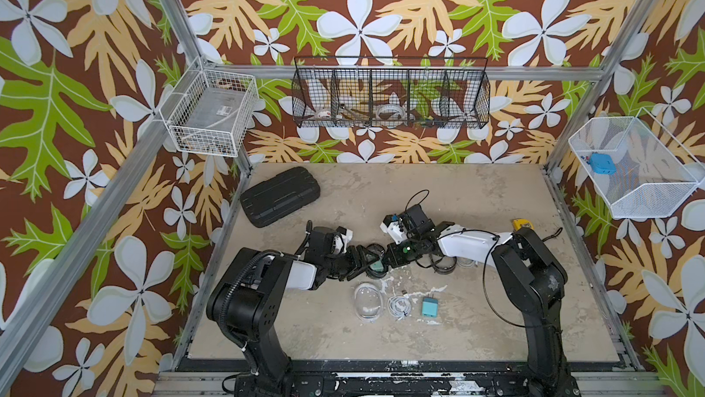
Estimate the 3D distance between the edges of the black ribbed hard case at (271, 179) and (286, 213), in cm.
14.2
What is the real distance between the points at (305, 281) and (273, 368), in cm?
17.7
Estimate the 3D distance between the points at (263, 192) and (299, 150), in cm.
24.2
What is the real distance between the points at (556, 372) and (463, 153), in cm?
79.5
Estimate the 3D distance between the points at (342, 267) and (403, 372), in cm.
30.2
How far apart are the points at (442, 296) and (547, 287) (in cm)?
41.1
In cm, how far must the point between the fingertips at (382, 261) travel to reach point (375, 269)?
4.2
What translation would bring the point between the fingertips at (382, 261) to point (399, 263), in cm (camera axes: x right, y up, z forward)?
4.6, 1.3, -9.7
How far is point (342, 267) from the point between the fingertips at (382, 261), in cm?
15.3
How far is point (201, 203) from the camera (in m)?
0.978
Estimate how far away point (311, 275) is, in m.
0.710
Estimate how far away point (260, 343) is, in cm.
54.0
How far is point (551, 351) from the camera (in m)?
0.613
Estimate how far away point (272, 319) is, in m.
0.514
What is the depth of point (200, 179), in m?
0.978
